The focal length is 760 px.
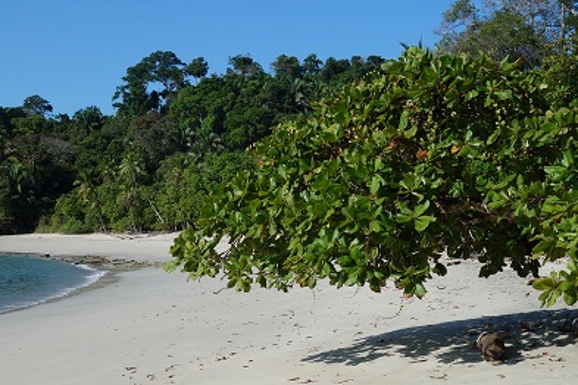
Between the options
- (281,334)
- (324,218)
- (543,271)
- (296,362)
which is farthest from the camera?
(543,271)

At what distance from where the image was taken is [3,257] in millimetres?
47988

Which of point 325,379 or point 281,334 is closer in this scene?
point 325,379

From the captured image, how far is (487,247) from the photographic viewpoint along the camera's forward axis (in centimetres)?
783

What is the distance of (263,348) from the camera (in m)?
10.4

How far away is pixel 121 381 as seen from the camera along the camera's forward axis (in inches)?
346

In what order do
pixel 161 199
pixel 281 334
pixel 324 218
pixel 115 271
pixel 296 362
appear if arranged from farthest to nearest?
1. pixel 161 199
2. pixel 115 271
3. pixel 281 334
4. pixel 296 362
5. pixel 324 218

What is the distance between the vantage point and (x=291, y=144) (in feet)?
26.4

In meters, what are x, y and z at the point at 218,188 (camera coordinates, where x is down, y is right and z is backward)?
(-0.04, -0.78, -8.25)

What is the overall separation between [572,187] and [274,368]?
4.00 metres

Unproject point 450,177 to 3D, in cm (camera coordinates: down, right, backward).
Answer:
(-14, 151, -727)

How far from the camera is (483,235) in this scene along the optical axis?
25.4 ft

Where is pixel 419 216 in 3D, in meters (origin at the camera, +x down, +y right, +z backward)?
(0.21, 1.12, -6.60)

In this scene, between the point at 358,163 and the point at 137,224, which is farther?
the point at 137,224

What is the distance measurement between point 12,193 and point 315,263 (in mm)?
69375

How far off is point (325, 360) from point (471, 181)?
275 cm

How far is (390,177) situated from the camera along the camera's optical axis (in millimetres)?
6903

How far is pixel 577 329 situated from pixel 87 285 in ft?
69.0

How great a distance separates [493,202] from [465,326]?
3599mm

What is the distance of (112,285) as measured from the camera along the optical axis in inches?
1005

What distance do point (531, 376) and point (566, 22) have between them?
126 ft

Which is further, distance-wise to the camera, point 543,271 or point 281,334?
point 543,271

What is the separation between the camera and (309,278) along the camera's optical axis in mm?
7668
